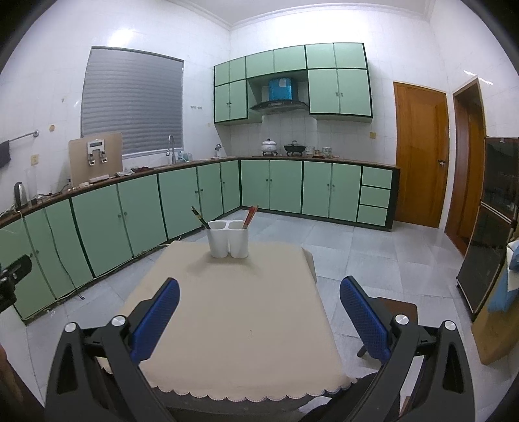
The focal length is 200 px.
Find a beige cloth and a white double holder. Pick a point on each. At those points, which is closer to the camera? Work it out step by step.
Beige cloth: at (247, 331), depth ~ 41.5 cm
White double holder: at (226, 236), depth ~ 70.5 cm
Comparison: 41.5 < 70.5
Closer: beige cloth
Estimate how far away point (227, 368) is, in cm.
31.6
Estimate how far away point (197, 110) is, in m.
2.542
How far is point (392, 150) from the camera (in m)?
2.193
